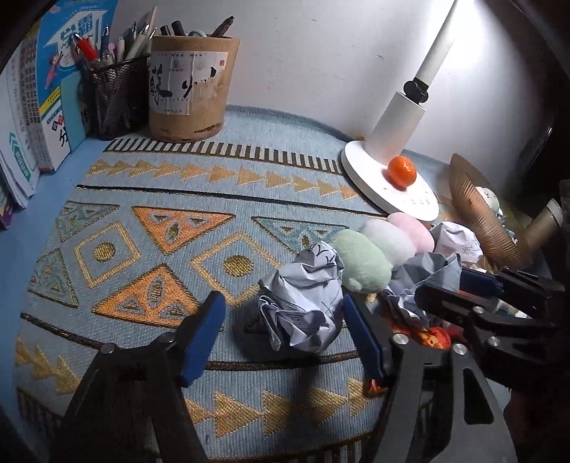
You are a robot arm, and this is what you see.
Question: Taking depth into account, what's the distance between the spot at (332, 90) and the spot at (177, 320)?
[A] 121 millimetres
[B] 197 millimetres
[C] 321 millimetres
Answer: [C]

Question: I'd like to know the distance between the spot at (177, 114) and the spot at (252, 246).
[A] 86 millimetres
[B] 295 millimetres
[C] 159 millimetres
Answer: [C]

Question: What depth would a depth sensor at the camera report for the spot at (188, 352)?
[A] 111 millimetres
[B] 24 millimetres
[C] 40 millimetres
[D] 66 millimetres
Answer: [D]

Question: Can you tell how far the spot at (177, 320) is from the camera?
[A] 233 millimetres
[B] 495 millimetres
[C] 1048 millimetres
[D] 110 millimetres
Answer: [D]

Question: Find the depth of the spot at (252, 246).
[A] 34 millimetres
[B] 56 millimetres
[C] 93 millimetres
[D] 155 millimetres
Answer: [D]

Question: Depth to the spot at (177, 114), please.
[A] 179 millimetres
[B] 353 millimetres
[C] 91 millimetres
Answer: [A]

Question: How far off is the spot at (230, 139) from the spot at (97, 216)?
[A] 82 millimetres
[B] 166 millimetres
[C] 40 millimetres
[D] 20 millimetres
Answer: [B]

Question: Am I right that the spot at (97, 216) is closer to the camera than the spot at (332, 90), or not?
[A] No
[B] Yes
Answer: [B]

